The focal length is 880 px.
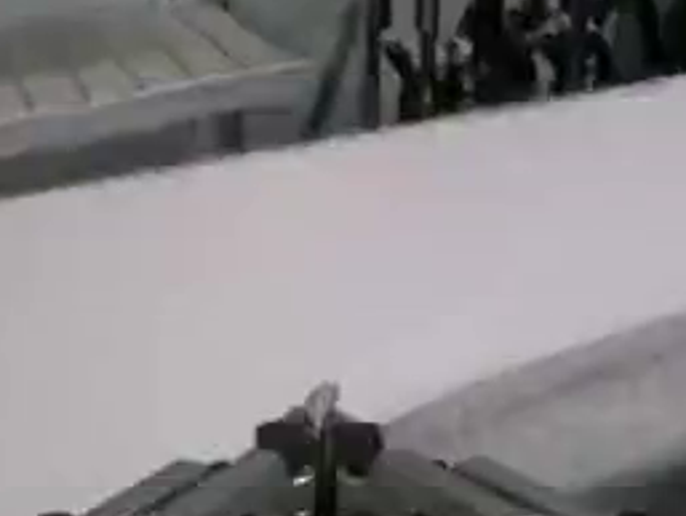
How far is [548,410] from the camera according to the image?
0.347 meters

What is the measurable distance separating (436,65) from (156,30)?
1.210ft

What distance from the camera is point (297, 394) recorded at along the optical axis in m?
0.368

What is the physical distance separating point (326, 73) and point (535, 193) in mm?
452

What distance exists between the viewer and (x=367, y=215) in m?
0.508

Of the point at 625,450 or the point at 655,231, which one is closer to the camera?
the point at 625,450

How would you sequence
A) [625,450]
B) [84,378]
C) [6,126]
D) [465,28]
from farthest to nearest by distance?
[465,28] → [6,126] → [84,378] → [625,450]

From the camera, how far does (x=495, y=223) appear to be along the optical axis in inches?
19.59

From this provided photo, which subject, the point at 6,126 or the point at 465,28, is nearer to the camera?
the point at 6,126

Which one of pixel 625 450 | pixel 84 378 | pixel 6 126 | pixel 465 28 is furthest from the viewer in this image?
pixel 465 28

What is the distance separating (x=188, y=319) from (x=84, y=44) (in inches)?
29.76

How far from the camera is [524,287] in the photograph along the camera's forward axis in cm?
43.9

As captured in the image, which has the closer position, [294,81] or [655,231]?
[655,231]

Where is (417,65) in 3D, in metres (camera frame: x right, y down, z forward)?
(0.097, -0.258, 1.184)

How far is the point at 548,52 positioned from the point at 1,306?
975 mm

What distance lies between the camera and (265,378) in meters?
0.378

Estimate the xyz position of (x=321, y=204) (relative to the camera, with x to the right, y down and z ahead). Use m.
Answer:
(-0.014, -0.032, 0.523)

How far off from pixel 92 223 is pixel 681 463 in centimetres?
33.9

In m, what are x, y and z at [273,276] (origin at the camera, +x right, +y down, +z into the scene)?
(-0.037, 0.009, 0.451)

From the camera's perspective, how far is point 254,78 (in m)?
0.946

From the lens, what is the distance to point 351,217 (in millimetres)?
505

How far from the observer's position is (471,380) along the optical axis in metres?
0.374

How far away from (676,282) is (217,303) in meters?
0.221
